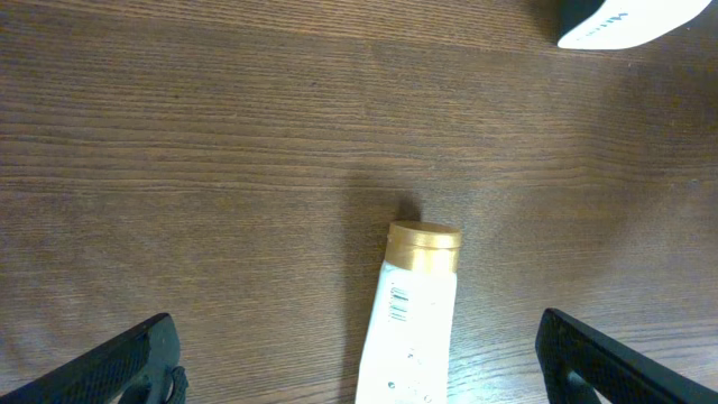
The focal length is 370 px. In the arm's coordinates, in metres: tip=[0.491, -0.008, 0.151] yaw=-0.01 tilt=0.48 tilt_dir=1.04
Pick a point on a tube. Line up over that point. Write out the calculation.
Tube: at (405, 355)
Spot straight below the gripper: (301, 241)
Gap right in the image ~ 0.065 m
Gap up in the image ~ -0.072 m
Image right, in the arm's axes = (cos(yaw), sin(yaw)) = (cos(-0.01), sin(-0.01)) = (1.000, -0.010)
Image up, in the arm's axes = (-sin(yaw), cos(yaw)) = (0.010, 1.000)
Move = gap right * image right + gap up * image up = 0.065 * (1.000, -0.010) + (-0.072) * (0.010, 1.000) = (0.064, -0.073) m
Goal = tip + move = (0.491, -0.008) + (0.064, -0.073) = (0.555, -0.081) m
Distance to move = sqrt(0.064**2 + (-0.073)**2) = 0.097 m
Lined up before the move (within 0.02 m)? 0.097 >= 0.02, so no
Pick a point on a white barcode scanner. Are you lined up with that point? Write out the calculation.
White barcode scanner: at (611, 24)
Spot straight below the gripper: (301, 241)
Gap right in the image ~ 0.215 m
Gap up in the image ~ 0.154 m
Image right, in the arm's axes = (cos(yaw), sin(yaw)) = (cos(-0.01), sin(-0.01)) = (1.000, -0.010)
Image up, in the arm's axes = (-sin(yaw), cos(yaw)) = (0.010, 1.000)
Move = gap right * image right + gap up * image up = 0.215 * (1.000, -0.010) + 0.154 * (0.010, 1.000) = (0.217, 0.152) m
Goal = tip + move = (0.491, -0.008) + (0.217, 0.152) = (0.708, 0.144) m
Distance to move = sqrt(0.217**2 + 0.152**2) = 0.265 m
Lined up (within 0.02 m)? 0.265 >= 0.02, so no
